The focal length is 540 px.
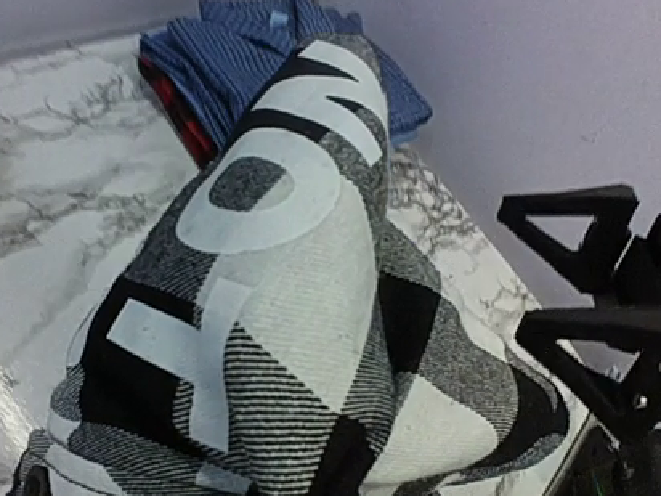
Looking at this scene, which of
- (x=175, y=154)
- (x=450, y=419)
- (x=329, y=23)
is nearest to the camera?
(x=450, y=419)

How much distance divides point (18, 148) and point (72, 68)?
0.426 feet

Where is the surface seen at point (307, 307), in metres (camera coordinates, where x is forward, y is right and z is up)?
(0.082, -0.004, -0.009)

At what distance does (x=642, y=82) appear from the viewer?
0.538 metres

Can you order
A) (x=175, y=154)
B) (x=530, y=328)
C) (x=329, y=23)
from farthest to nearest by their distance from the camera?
(x=329, y=23), (x=175, y=154), (x=530, y=328)

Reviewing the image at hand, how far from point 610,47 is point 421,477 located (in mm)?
614

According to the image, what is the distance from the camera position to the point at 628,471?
1.493 ft

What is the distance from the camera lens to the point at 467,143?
0.730 metres

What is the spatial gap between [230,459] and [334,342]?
2.5cm

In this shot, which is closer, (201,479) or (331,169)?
(201,479)

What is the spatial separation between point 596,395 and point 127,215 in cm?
40.4

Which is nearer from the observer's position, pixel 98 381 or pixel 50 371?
pixel 98 381

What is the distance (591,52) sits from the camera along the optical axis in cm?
56.5

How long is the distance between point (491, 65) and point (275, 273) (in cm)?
66.2

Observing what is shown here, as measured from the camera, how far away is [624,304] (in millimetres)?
270

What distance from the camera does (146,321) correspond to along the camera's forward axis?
3.55 inches

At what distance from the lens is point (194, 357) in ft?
0.273

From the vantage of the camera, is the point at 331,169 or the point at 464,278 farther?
the point at 464,278

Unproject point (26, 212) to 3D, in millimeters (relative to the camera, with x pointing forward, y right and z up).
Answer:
(415, -261, 28)

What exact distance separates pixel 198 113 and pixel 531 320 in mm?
398

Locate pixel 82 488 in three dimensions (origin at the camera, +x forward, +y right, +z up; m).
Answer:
(0.082, -0.043, -0.043)

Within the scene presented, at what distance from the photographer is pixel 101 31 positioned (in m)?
0.568

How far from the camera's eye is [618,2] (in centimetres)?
51.8
